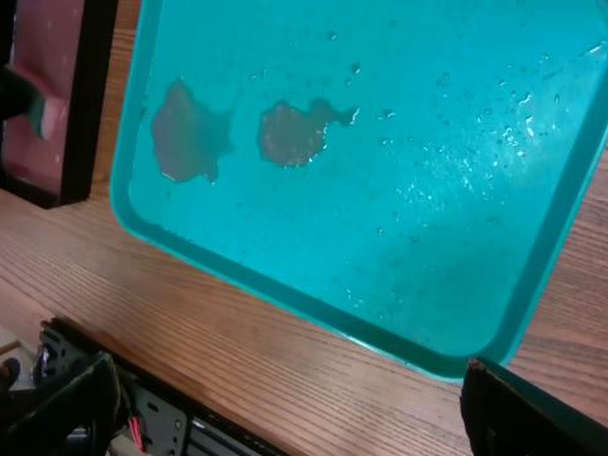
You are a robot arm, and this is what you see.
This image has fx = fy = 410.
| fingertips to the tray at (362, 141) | 26.6cm |
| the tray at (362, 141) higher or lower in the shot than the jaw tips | higher |
